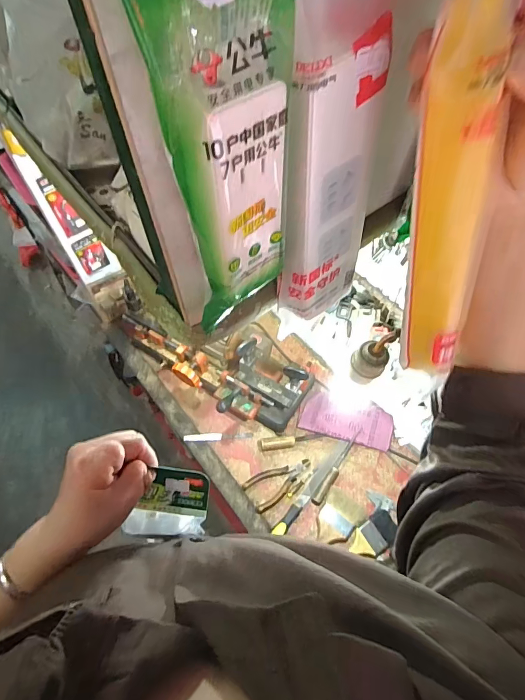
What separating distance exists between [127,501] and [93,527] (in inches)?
1.23

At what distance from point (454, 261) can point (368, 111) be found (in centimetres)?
9.2

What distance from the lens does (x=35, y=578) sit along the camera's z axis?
31.0 centimetres

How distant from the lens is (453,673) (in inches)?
7.89

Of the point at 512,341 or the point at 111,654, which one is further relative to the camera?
the point at 512,341

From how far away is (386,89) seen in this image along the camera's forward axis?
20.7 cm

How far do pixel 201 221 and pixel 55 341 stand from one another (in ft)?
6.237

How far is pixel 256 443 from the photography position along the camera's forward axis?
2.980ft

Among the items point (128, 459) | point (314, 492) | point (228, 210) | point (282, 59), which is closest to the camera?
point (282, 59)

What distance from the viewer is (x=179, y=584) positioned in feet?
0.911

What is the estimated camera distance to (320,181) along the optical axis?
22.0 cm

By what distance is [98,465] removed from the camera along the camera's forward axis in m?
0.307

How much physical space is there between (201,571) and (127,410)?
4.767ft

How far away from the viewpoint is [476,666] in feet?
0.658

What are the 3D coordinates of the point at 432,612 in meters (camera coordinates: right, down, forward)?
(0.103, 0.159, 0.240)

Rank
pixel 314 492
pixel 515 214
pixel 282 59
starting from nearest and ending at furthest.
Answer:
pixel 282 59 < pixel 515 214 < pixel 314 492

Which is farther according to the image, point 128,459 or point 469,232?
point 128,459

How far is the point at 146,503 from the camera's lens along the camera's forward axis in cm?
35.8

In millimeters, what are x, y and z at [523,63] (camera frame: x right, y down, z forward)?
(110, -121, 168)

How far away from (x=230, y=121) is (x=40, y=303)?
2.185m

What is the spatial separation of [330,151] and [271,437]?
0.757 metres

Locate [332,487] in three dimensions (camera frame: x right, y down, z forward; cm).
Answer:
(14.9, 29.5, 84.7)

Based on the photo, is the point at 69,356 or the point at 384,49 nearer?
the point at 384,49
